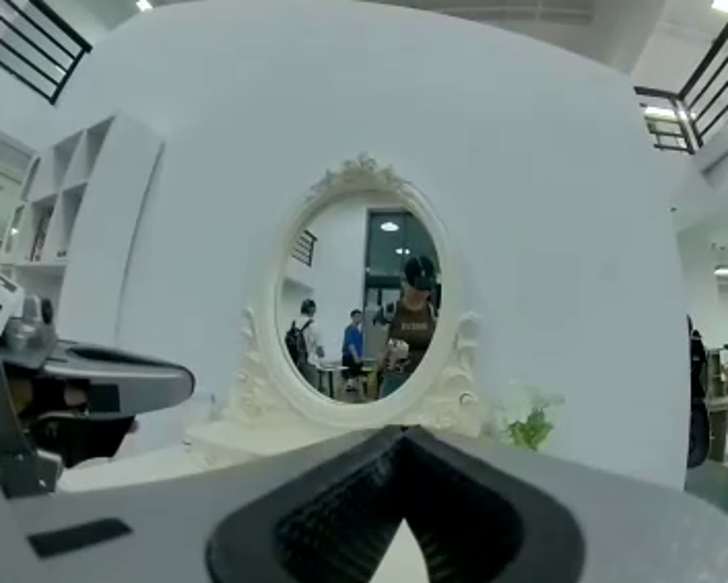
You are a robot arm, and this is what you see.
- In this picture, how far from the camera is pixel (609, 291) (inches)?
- around 24.9 in
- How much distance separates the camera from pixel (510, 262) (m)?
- around 0.709 m
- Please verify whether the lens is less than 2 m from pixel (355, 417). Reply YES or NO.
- YES
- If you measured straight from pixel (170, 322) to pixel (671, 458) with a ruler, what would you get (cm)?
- around 152.9 cm
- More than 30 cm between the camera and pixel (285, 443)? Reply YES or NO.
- YES
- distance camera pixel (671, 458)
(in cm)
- around 51.1 cm
